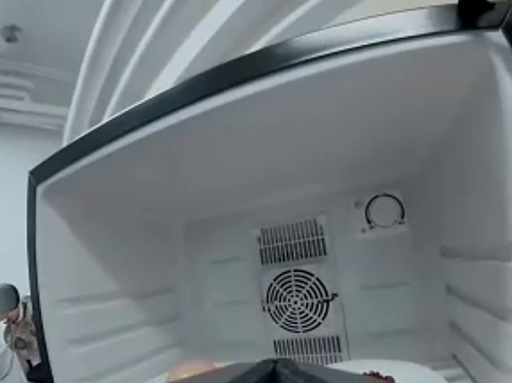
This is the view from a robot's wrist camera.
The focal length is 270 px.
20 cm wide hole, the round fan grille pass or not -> yes
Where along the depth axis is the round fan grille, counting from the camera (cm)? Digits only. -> 32.6
